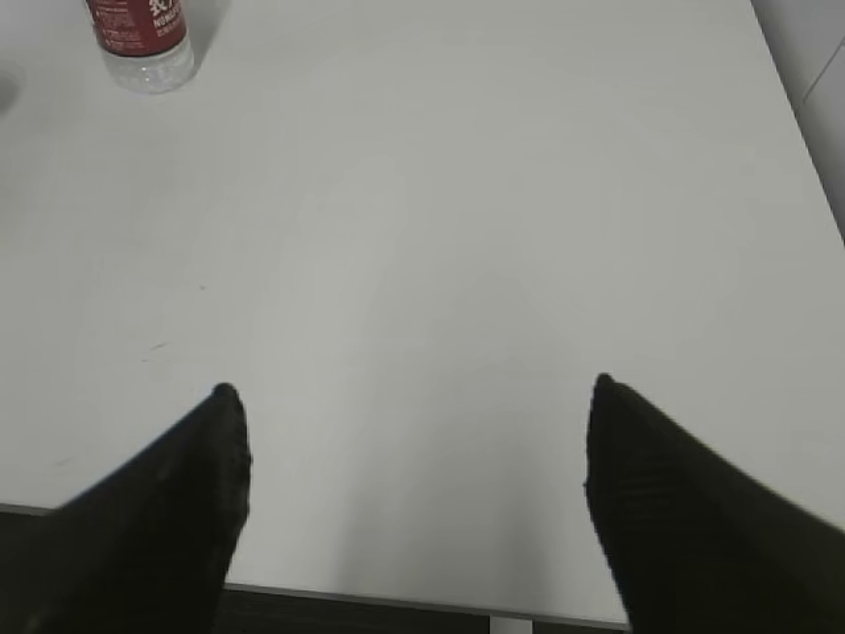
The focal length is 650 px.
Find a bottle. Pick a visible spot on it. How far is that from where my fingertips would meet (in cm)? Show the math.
Where the fingertips would meet: at (418, 428), depth ≈ 12.1 cm
Bottle: at (141, 33), depth ≈ 45.8 cm
Ahead = object depth - fingertip depth = 45.8 - 12.1 = 33.7 cm
Right of the fingertips ≈ -19.7 cm
Down from the fingertips ≈ -20.7 cm
Distance = √(ahead² + right² + down²) = √(33.7² + (-19.7)² + (-20.7)²) = 44.2 cm
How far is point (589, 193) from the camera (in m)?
0.460
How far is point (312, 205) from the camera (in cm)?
43.5
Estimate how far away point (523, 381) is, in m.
0.370
